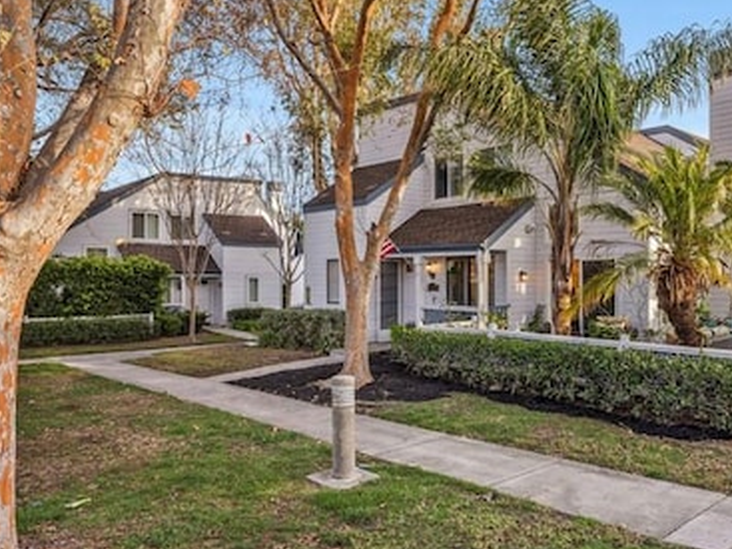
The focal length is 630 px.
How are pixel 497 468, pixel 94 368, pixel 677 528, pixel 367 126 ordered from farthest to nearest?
pixel 367 126 > pixel 94 368 > pixel 497 468 > pixel 677 528

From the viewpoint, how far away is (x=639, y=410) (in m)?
8.41

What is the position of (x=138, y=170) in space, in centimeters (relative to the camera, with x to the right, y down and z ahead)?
(-777, -358, 2259)

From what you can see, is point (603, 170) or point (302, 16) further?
point (302, 16)

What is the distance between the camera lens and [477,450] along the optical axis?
23.8 feet

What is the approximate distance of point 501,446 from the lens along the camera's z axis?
7.39 m

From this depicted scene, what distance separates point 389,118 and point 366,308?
11002mm

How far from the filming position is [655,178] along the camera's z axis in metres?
8.90

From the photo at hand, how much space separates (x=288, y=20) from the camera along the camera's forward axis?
1249cm

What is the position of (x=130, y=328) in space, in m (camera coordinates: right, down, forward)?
(-8.32, 1.93, 23.35)

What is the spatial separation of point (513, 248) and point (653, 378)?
8332 mm

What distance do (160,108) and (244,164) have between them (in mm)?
19434

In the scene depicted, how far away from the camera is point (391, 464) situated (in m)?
6.78

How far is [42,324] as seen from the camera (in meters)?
21.3

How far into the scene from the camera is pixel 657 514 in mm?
5092

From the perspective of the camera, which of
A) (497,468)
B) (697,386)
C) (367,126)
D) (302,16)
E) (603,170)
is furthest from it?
(367,126)

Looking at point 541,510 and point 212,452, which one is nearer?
point 541,510

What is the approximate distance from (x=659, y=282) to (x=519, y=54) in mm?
4488

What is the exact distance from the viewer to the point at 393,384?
11.6m

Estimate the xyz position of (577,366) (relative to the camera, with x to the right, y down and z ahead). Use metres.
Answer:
(3.21, 1.39, 9.23)

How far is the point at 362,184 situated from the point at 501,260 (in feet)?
19.1

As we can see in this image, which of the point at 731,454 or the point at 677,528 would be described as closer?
the point at 677,528

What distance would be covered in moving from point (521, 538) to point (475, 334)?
6929mm
